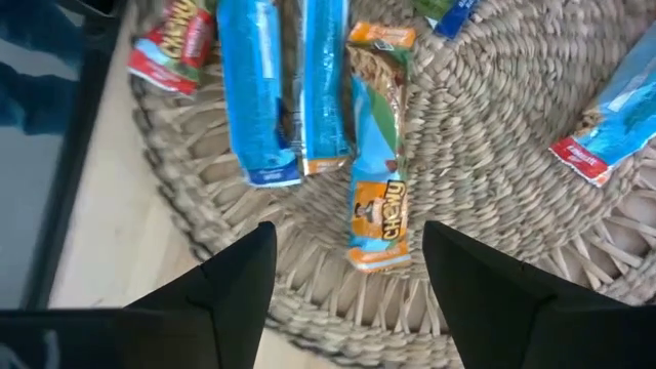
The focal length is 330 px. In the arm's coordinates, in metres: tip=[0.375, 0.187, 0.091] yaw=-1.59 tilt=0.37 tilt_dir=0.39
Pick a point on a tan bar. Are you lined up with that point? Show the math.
Tan bar: pixel (378, 195)
Where the gripper would land: (366, 215)
Offset right in the picture ≈ 0.007 m
Offset up in the picture ≈ 0.010 m
Picture right, in the arm's axes = (cos(yaw), sin(yaw)) = (cos(-1.59), sin(-1.59)) = (-0.019, -1.000)
Picture up, in the arm's axes = (-sin(yaw), cos(yaw)) = (1.000, -0.019)
Move = offset right × picture right + offset up × picture up = 0.007 × (-0.019, -1.000) + 0.010 × (1.000, -0.019) = (0.010, -0.007) m
New position = tip + move = (0.375, 0.187) + (0.010, -0.007) = (0.385, 0.180) m
Length of the move = √(0.010² + (-0.007)²) = 0.012 m
Lined up (within 0.02 m)? 0.012 < 0.02, so yes
